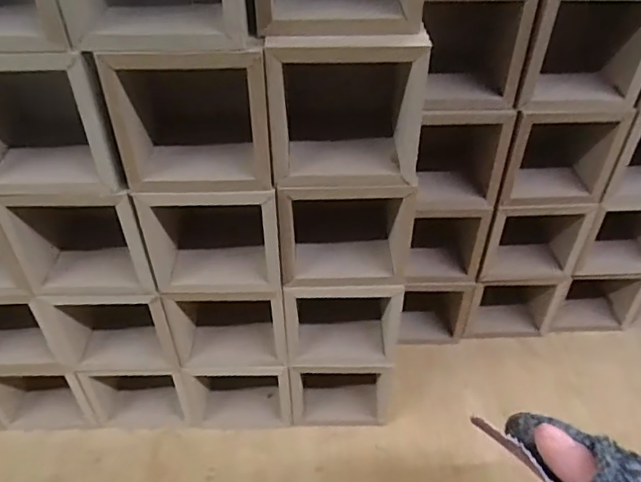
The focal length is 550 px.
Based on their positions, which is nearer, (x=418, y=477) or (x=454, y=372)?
(x=418, y=477)

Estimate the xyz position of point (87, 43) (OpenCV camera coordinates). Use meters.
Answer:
(-0.083, -0.070, 0.197)

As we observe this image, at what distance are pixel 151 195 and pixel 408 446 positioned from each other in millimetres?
222

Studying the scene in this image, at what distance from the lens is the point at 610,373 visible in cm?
37.8

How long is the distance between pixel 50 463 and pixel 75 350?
0.262 ft

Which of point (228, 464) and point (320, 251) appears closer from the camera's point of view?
point (320, 251)

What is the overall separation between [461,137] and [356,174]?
0.410 feet

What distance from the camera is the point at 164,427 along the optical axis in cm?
35.5

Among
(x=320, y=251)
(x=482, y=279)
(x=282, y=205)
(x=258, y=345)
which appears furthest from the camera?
(x=482, y=279)

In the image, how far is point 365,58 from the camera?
0.675 feet

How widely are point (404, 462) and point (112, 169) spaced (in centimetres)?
23.9

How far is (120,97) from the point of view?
0.694ft

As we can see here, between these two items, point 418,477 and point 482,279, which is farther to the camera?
point 482,279

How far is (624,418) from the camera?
1.150 ft

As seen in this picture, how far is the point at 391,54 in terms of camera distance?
20.4 cm

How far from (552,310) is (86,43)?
33.5 centimetres

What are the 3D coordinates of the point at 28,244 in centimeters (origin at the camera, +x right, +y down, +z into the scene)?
(-13.7, 0.2, 26.1)

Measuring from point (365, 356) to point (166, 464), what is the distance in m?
0.138

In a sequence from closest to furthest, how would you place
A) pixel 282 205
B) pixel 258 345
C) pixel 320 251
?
pixel 282 205
pixel 320 251
pixel 258 345

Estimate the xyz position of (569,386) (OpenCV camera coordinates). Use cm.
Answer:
(16.4, 9.6, 36.6)

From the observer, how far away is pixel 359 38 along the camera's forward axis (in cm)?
20.6

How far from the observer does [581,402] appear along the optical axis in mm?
357

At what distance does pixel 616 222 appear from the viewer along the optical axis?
14.96 inches
